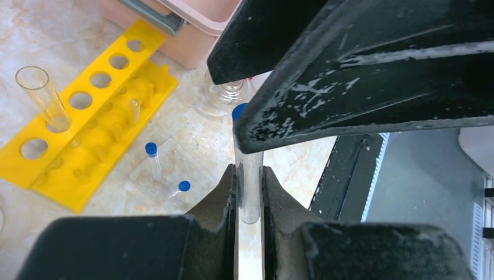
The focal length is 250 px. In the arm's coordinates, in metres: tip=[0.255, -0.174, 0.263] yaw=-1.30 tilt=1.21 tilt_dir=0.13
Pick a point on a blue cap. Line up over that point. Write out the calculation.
Blue cap: at (184, 185)
Going straight down, the gripper lands at: (251, 172)
Offset right in the picture ≈ -0.021 m
Offset up in the picture ≈ 0.013 m (measured parallel to the ground, though from here the point appears below the landing spot)
Picture right, in the arm's axes = (cos(yaw), sin(yaw)) = (cos(-1.30), sin(-1.30)) = (0.267, -0.964)
Picture up, in the arm's axes = (-sin(yaw), cos(yaw)) = (0.964, 0.267)
Move = offset right × picture right + offset up × picture up = -0.021 × (0.267, -0.964) + 0.013 × (0.964, 0.267) = (0.007, 0.024) m
Goal = tip + move = (0.255, -0.174) + (0.007, 0.024) = (0.262, -0.150) m
Distance to move = √(0.007² + 0.024²) = 0.025 m
Already lined up (within 0.02 m)? 0.025 ≥ 0.02, so no
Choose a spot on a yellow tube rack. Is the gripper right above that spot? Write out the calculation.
Yellow tube rack: at (64, 175)
Going straight down, the gripper lands at: (251, 172)
Offset right in the picture ≈ -0.160 m
Offset up in the picture ≈ 0.026 m
Picture right, in the arm's axes = (cos(yaw), sin(yaw)) = (cos(-1.30), sin(-1.30)) = (0.267, -0.964)
Picture up, in the arm's axes = (-sin(yaw), cos(yaw)) = (0.964, 0.267)
Move = offset right × picture right + offset up × picture up = -0.160 × (0.267, -0.964) + 0.026 × (0.964, 0.267) = (-0.018, 0.161) m
Goal = tip + move = (0.255, -0.174) + (-0.018, 0.161) = (0.237, -0.013) m
Distance to move = √((-0.018)² + 0.161²) = 0.162 m
Lined up (within 0.02 m)? 0.162 ≥ 0.02, so no
